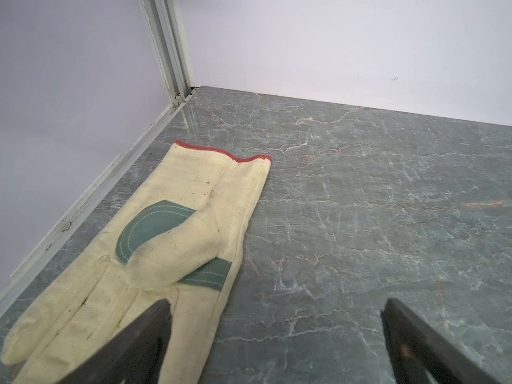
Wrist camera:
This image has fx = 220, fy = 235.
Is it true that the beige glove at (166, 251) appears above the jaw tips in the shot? Yes
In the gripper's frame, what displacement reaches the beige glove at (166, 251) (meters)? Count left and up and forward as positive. 0.085, -0.032, 0.071
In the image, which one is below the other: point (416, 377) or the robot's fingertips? Point (416, 377)
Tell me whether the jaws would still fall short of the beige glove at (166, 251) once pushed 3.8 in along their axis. No
